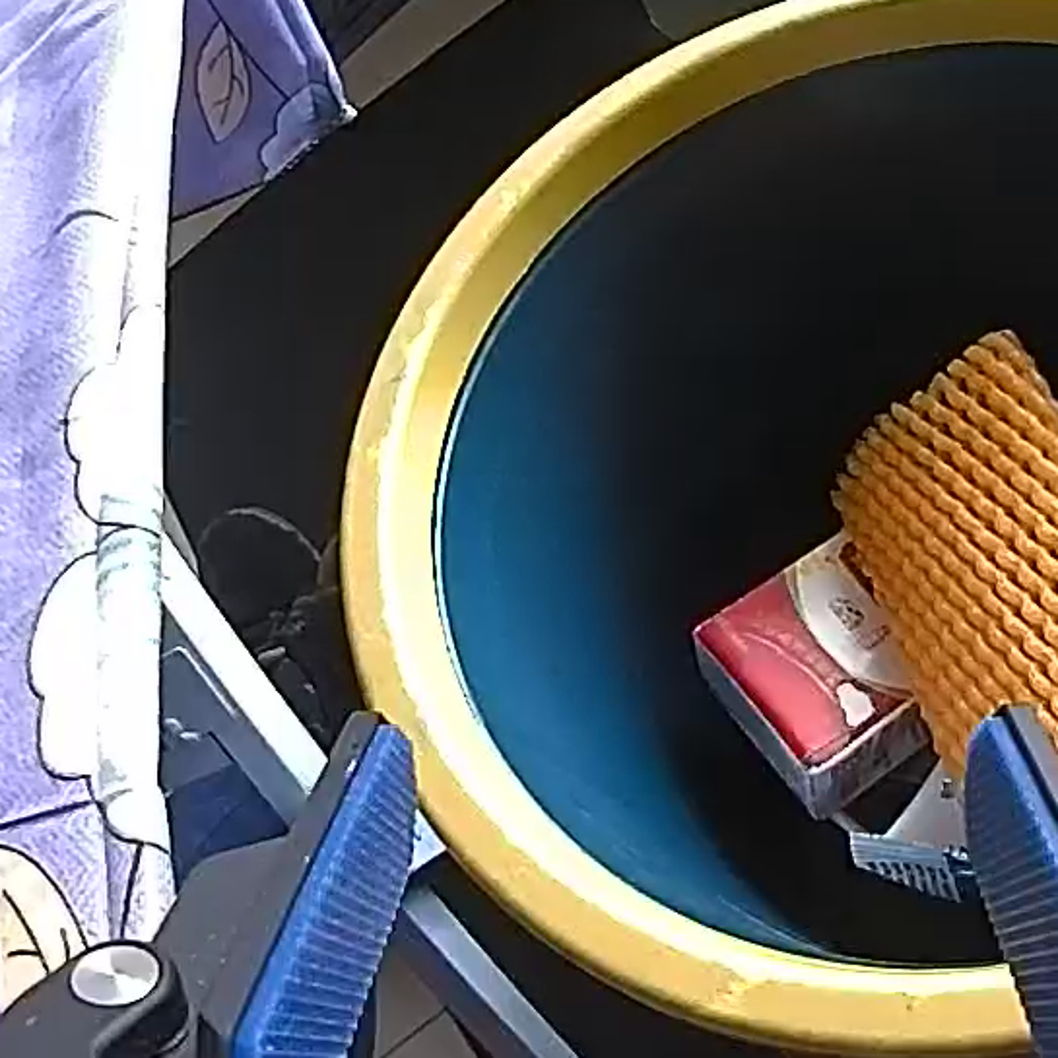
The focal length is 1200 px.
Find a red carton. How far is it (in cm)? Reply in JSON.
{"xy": [798, 657], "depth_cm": 29.9}
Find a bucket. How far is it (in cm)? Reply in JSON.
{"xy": [626, 385], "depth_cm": 29.7}
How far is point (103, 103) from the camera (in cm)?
26.5
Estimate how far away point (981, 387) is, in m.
0.272
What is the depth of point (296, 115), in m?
0.518
